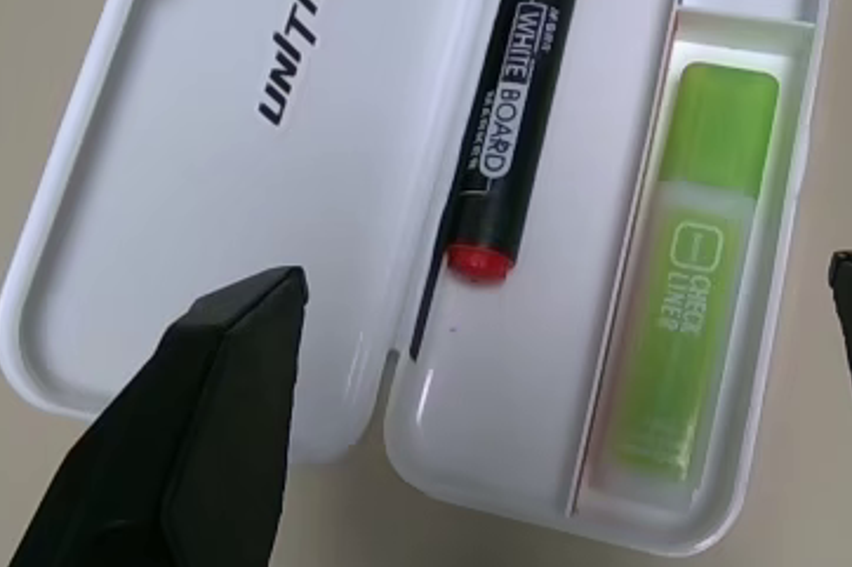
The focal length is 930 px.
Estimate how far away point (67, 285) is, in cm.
17.7
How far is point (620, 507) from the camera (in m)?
0.221
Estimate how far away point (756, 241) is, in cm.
23.5
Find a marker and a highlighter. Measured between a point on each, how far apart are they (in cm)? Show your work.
Marker: pixel (516, 85), depth ≈ 24.0 cm
Highlighter: pixel (674, 325), depth ≈ 22.1 cm
Offset in the image plane ≈ 7.2 cm
Depth offset = 24.0 - 22.1 = 1.9 cm
Distance = sqrt(offset in the image plane^2 + depth offset^2) = sqrt(7.2^2 + 1.9^2) = 7.4 cm
